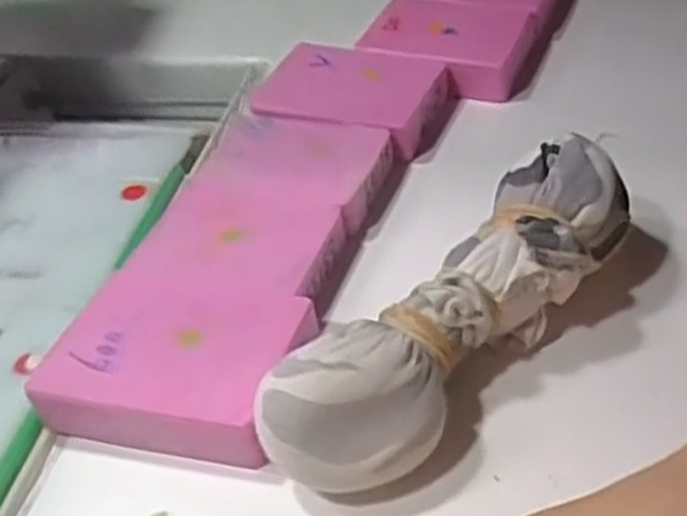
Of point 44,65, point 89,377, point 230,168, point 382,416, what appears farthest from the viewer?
point 44,65

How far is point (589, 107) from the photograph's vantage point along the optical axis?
1.312 ft

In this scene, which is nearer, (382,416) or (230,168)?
(382,416)

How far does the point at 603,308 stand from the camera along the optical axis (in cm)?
30.2

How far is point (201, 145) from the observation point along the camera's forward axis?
1.355 ft

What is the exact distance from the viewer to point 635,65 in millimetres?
429

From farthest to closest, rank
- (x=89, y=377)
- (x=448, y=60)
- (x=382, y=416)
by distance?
1. (x=448, y=60)
2. (x=89, y=377)
3. (x=382, y=416)

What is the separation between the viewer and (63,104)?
50.4 centimetres

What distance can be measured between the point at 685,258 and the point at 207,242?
0.599 ft

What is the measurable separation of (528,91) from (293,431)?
23.7 cm

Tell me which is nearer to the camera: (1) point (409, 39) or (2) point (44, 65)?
(1) point (409, 39)

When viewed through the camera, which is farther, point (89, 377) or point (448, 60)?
point (448, 60)

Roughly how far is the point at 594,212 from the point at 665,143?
107 millimetres

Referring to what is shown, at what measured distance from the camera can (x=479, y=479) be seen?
10.06 inches

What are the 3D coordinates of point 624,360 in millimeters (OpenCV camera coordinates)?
(97, 35, 284)

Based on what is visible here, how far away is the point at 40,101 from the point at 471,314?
12.95 inches

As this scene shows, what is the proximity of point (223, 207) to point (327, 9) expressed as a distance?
24.8cm

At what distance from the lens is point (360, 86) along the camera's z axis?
0.40 meters

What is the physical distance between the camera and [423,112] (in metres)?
0.39

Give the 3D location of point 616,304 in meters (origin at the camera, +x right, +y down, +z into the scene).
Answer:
(0.100, 0.017, 0.303)

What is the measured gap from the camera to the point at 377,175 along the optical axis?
0.36 meters

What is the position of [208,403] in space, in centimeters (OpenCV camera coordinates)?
(-4.0, 4.5, 26.9)

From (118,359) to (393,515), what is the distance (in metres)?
0.10
